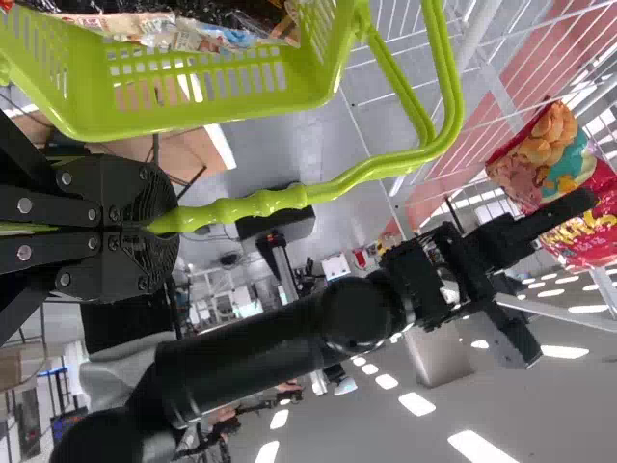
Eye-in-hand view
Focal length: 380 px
Checking the point at x=520, y=154 against the point at x=408, y=288, the farther from the camera turns out to be the point at x=520, y=154.
The point at x=319, y=350 has a depth from the camera of 0.374 m.
Judging by eye, the point at x=524, y=335 is 0.396 m from the camera.
Between the point at x=581, y=204 and the point at x=545, y=161, the more distant from the lens is the point at x=545, y=161.
A straight line from the point at x=545, y=161 to the point at x=581, y=204 would be 0.099 m long.
